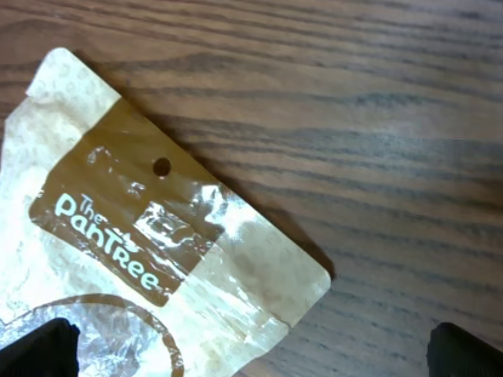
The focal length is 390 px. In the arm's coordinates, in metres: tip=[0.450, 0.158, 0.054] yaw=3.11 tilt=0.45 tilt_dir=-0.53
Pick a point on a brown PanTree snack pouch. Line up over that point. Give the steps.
Brown PanTree snack pouch: at (125, 247)
Spot straight below the gripper: (326, 258)
Offset right in the image ≈ -0.076 m
Offset up in the image ≈ 0.001 m
Image right, in the arm's axes = (cos(yaw), sin(yaw)) = (cos(3.11), sin(3.11)) = (-1.000, 0.032)
Image up, in the arm's axes = (-sin(yaw), cos(yaw)) = (-0.032, -1.000)
Move = offset right · image right + offset up · image up = -0.076 · (-1.000, 0.032) + 0.001 · (-0.032, -1.000) = (0.076, -0.003) m
Target = tip + move = (0.450, 0.158) + (0.076, -0.003) = (0.526, 0.155) m
Distance to move = √(0.076² + (-0.003)²) = 0.076 m
Lined up before moving (within 0.02 m)? 0.076 ≥ 0.02, so no
